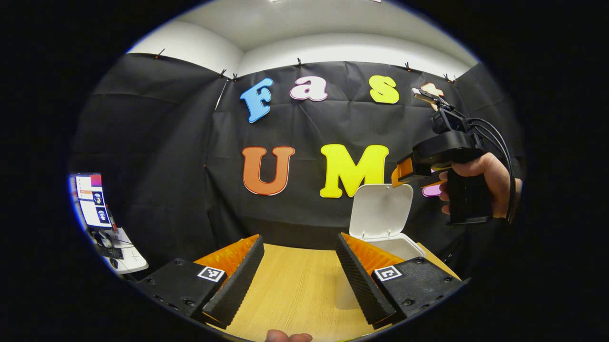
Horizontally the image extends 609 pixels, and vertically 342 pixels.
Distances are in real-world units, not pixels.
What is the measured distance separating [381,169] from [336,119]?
37.7cm

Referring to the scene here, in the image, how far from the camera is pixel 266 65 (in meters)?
0.839

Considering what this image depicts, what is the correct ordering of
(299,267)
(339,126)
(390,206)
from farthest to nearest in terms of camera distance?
(339,126) → (299,267) → (390,206)

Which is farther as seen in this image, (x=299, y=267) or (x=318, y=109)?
(x=318, y=109)

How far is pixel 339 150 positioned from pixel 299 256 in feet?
2.086

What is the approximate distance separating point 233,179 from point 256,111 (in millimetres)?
479

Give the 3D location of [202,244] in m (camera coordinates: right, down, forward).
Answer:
(-0.637, 0.509, 0.710)

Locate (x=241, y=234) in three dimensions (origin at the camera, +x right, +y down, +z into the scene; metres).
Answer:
(-0.385, 0.431, 0.829)

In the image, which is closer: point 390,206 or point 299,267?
point 390,206

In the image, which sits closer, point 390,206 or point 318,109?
point 390,206

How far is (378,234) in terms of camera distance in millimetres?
388

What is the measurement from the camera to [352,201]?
0.726m

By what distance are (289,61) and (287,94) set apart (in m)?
0.387

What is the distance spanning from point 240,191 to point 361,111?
83.4 centimetres

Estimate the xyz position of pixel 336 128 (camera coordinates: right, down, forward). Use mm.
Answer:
(171, -268, 737)

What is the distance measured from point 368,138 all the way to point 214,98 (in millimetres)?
1013

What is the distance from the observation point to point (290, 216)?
0.769m

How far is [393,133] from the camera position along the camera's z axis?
69.5 centimetres

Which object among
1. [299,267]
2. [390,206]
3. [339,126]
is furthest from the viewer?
[339,126]

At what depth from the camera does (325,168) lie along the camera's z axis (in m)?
0.747

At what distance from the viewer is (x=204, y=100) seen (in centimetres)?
71.8

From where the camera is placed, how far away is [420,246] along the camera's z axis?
0.562 meters

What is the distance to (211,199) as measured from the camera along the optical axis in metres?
0.810
